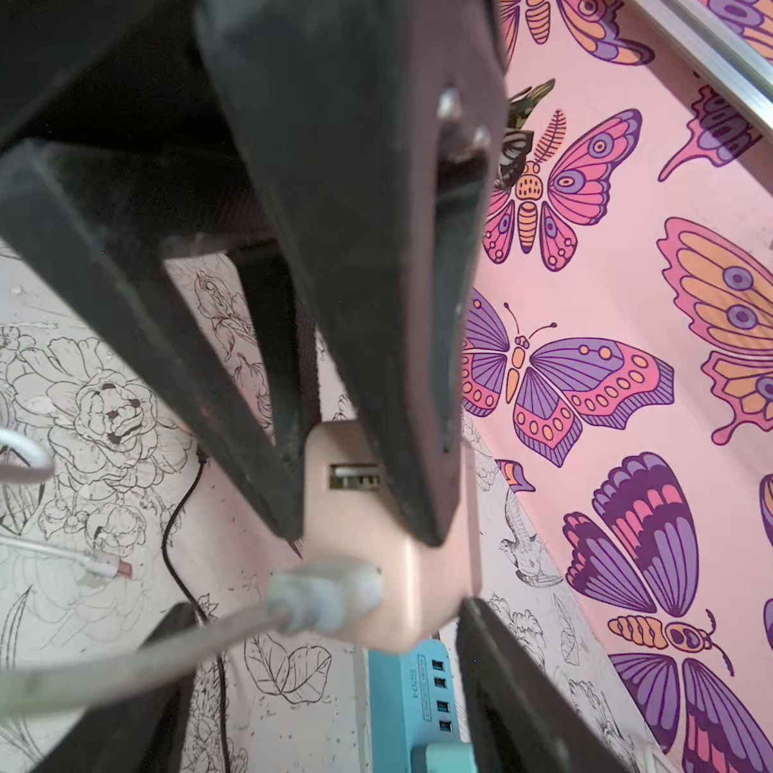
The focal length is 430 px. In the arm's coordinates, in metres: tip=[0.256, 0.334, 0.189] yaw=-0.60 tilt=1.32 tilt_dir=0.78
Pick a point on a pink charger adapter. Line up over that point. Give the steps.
Pink charger adapter: pixel (389, 534)
Where the gripper would land: (330, 626)
Gap right in the image ≈ -0.007 m (measured in the arm's xy plane; from this camera angle, the point appears right of the landing spot)
Gap up in the image ≈ 0.007 m
Image right, in the arm's axes = (cos(yaw), sin(yaw)) = (cos(-0.60), sin(-0.60)) = (0.825, -0.565)
Image up, in the arm's axes = (-sin(yaw), cos(yaw)) = (0.565, 0.825)
Move = gap right · image right + gap up · image up = -0.007 · (0.825, -0.565) + 0.007 · (0.565, 0.825) = (-0.002, 0.010) m
Goal = tip + move = (0.256, 0.334) + (-0.002, 0.010) = (0.254, 0.344) m
Distance to move = √((-0.002)² + 0.010²) = 0.010 m
Lined up already (within 0.02 m)? 0.010 < 0.02, so yes
